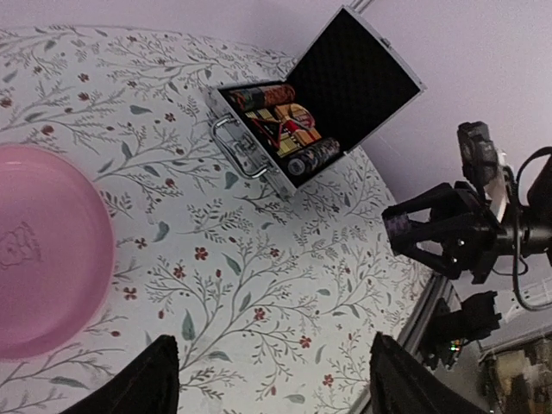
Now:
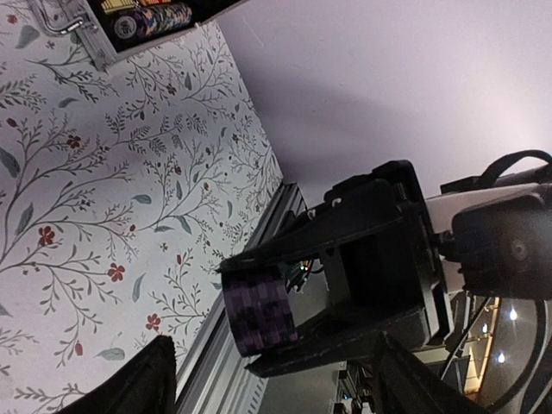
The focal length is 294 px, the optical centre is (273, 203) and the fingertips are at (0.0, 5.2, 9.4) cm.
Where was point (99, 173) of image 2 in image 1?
[293, 274]
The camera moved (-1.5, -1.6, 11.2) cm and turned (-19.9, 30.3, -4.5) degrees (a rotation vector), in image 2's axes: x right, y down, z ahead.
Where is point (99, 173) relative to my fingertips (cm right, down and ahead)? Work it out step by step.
Match in image 1: (293, 274)
Lens distortion: too large to triangulate
Depth ≈ 23.7 cm
Right of the camera ≈ -15.9 cm
Down from the camera ≈ -2.7 cm
From the fingertips = (right, down, depth) - fingertips = (-15.9, -2.7, 23.7) - (0.0, 5.2, 9.4) = (-15.9, -7.9, 14.3) cm
Would the fingertips close on that exact spot? no
